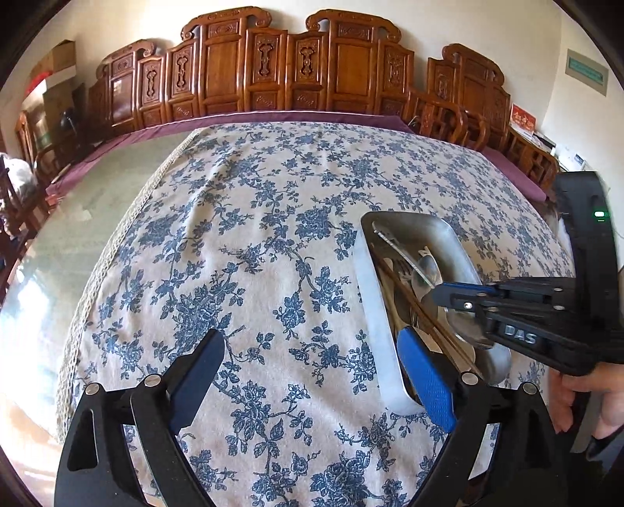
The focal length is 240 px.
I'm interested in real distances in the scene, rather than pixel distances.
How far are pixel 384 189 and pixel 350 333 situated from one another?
27.5cm

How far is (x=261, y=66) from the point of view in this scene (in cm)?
92.3

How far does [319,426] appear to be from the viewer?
167 mm

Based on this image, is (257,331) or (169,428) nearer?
(169,428)

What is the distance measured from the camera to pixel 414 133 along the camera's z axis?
39.55 inches

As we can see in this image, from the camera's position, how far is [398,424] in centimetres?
16.7

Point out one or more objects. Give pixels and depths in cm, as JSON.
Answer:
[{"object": "tray", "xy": [370, 292], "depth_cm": 21.5}, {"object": "tablecloth", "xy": [253, 233], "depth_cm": 30.2}]

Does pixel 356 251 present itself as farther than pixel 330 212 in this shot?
No

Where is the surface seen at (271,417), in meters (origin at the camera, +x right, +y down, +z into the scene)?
(-0.033, 0.127, 0.170)

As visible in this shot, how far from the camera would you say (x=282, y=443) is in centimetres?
15.5

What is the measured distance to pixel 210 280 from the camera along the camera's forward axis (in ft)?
0.82

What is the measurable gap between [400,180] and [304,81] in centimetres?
101.0

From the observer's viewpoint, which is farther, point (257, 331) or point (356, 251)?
point (356, 251)

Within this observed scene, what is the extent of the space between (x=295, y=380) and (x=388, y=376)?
0.260ft

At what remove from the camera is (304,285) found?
25.7 centimetres

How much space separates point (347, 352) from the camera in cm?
21.2

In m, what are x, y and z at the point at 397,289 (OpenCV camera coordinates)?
(0.092, 0.026, 0.243)

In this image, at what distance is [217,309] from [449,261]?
0.895ft
